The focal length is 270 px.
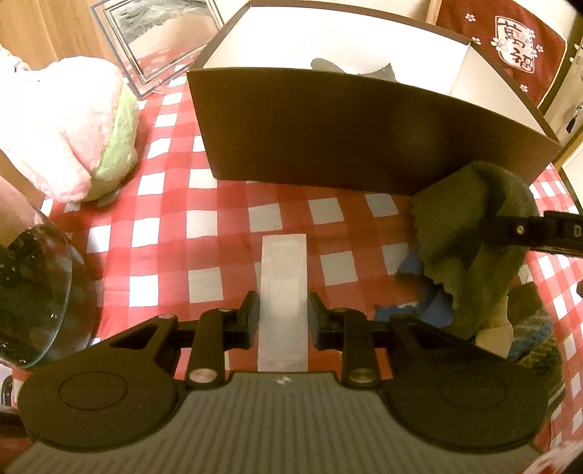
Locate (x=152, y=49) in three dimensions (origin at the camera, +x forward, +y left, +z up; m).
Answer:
(0.306, 0.196, 0.274)

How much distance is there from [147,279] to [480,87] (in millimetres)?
475

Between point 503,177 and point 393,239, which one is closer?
point 503,177

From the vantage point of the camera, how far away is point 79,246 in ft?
0.716

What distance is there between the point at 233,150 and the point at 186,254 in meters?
0.096

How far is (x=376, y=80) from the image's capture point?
15.0 cm

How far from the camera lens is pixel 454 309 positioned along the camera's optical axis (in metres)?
0.159

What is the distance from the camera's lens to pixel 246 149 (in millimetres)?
219

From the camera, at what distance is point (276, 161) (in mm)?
231

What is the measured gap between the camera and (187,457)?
34mm

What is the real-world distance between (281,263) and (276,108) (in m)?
0.108

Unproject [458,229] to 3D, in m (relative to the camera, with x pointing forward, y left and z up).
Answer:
(0.179, -0.136, 0.002)

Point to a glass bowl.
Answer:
(28, 291)

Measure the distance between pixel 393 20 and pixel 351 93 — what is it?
0.262 metres

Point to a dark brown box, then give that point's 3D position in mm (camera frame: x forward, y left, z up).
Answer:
[364, 131], at (191, -62, 76)

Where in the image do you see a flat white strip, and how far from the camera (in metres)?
[283, 276], 0.161 metres

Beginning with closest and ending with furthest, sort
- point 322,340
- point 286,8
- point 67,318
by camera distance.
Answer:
point 322,340 < point 67,318 < point 286,8

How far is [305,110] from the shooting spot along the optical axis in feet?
0.589

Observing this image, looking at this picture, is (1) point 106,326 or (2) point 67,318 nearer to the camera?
(2) point 67,318

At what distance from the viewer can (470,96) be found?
0.990ft

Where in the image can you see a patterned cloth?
[536, 335]
